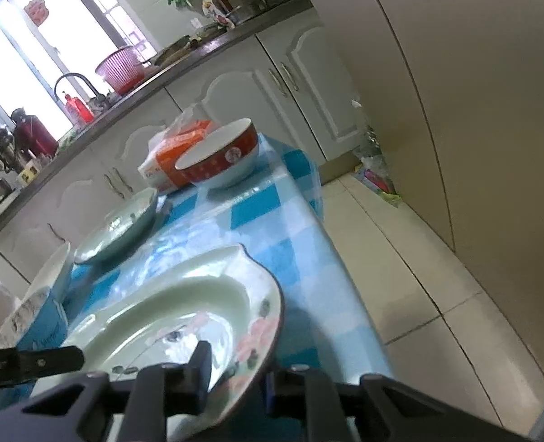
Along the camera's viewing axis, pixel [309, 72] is 123cm out.
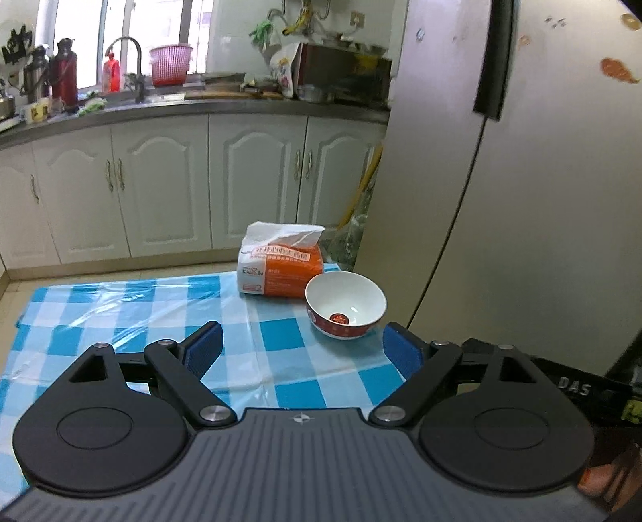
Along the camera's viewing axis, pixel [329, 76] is 114cm out.
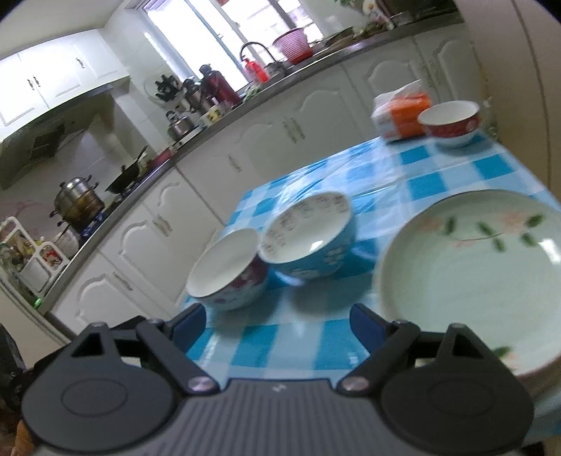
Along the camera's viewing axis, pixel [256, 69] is 147cm out.
